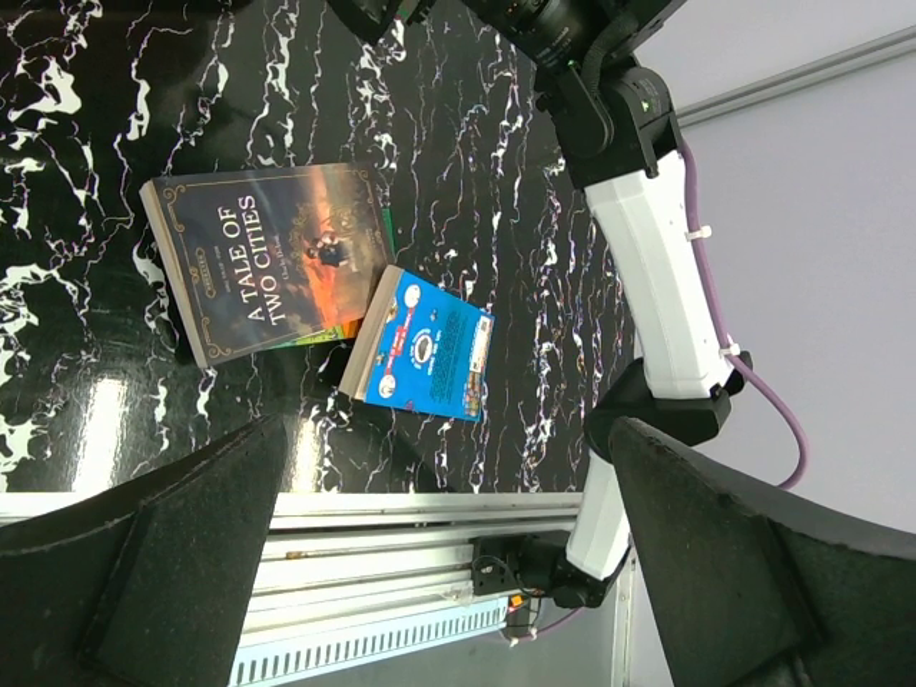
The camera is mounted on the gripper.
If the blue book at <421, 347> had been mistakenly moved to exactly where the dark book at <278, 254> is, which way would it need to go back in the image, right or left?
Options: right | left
right
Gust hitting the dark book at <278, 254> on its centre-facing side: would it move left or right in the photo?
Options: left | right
left
